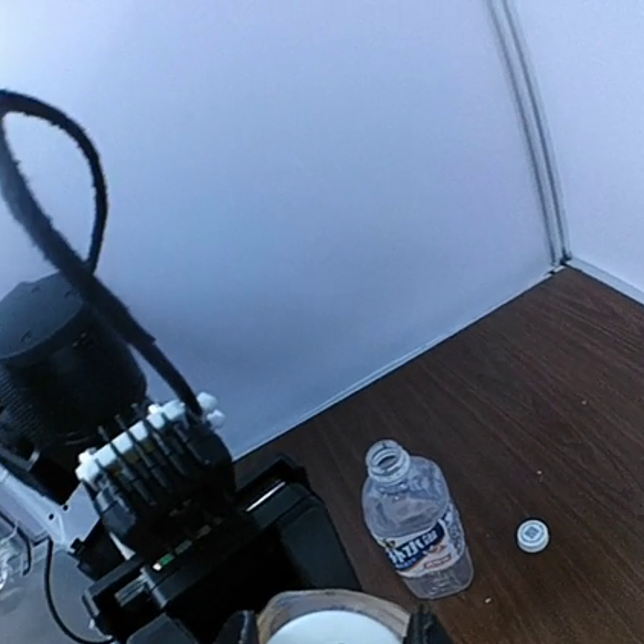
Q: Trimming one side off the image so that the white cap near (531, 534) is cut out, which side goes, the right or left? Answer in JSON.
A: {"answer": "right"}
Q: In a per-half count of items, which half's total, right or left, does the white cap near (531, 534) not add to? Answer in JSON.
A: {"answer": "left"}
